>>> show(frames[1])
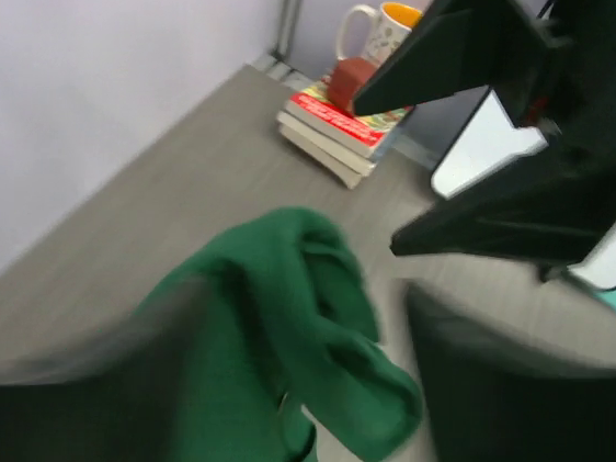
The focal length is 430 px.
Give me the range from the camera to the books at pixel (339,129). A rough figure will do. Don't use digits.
Fifty-six centimetres.
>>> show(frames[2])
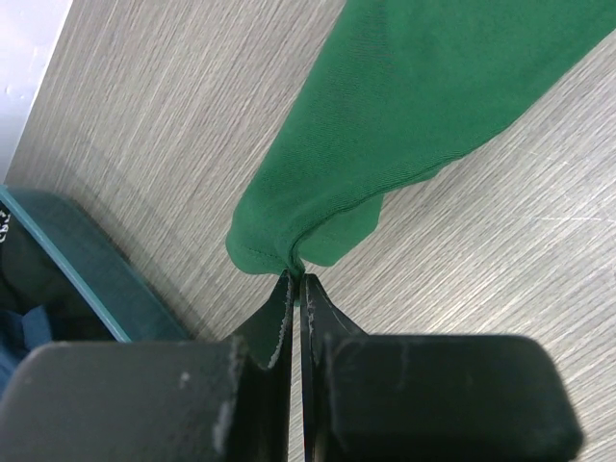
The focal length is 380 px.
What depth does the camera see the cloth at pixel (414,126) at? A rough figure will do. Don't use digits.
Twenty-one centimetres.
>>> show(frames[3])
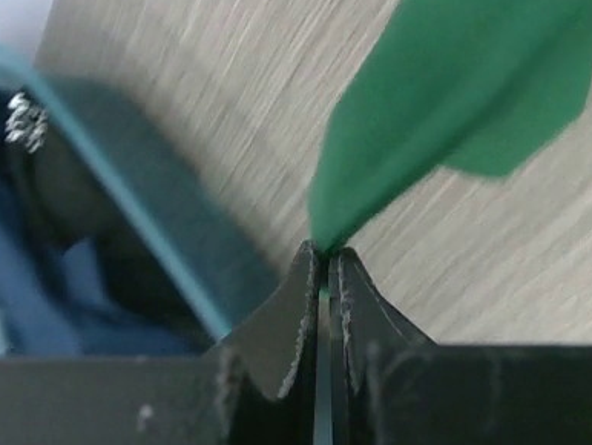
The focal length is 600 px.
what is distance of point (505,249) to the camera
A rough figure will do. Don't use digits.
Twenty-five centimetres.
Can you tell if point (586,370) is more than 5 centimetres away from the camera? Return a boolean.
False
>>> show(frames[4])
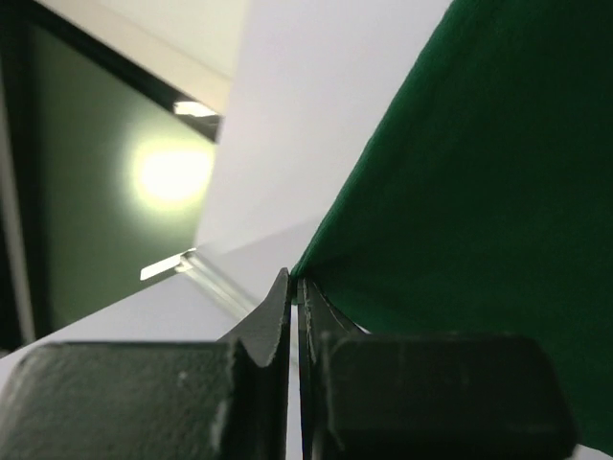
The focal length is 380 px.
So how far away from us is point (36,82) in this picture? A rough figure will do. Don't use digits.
One hundred twenty-seven centimetres.
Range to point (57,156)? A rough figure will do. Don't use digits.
One hundred thirty-five centimetres.
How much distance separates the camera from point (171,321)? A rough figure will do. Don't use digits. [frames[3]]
Thirty-three centimetres.
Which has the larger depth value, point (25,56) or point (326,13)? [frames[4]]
Point (25,56).
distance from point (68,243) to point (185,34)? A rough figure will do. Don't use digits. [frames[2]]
Eighteen centimetres.
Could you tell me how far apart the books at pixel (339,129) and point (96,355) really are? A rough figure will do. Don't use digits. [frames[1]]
Fifty-one centimetres.
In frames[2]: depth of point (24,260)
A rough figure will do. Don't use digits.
Twenty-eight centimetres.
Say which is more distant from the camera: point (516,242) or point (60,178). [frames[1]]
Point (60,178).
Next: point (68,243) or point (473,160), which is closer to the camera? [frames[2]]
Point (473,160).
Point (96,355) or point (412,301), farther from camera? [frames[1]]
Point (412,301).
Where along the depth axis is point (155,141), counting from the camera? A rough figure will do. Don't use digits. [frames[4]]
One hundred centimetres.
